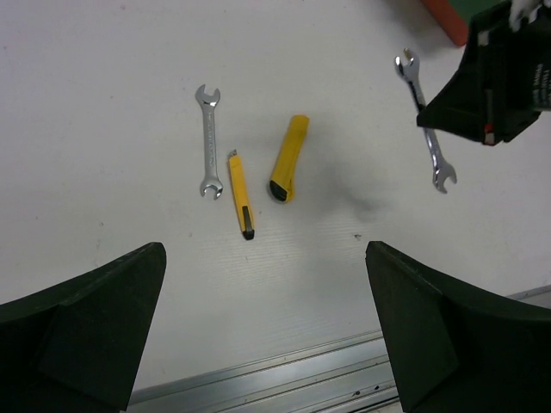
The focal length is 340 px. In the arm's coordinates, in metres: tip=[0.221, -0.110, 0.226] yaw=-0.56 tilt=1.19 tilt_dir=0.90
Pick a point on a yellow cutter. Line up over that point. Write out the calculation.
Yellow cutter: at (281, 187)
Spot straight below the gripper: (217, 285)
Gap right in the image ≈ 0.069 m
Gap up in the image ≈ 0.115 m
Image right, in the arm's axes = (cos(yaw), sin(yaw)) = (cos(-0.56), sin(-0.56)) = (0.847, -0.531)
Image up, in the arm's axes = (-sin(yaw), cos(yaw)) = (0.531, 0.847)
Move = gap right × image right + gap up × image up = 0.069 × (0.847, -0.531) + 0.115 × (0.531, 0.847) = (0.120, 0.061) m
Target = tip + move = (0.221, -0.110) + (0.120, 0.061) = (0.341, -0.049) m
Distance to move = √(0.120² + 0.061²) = 0.135 m
Lined up to begin with (within 0.02 m)? 0.135 ≥ 0.02, so no
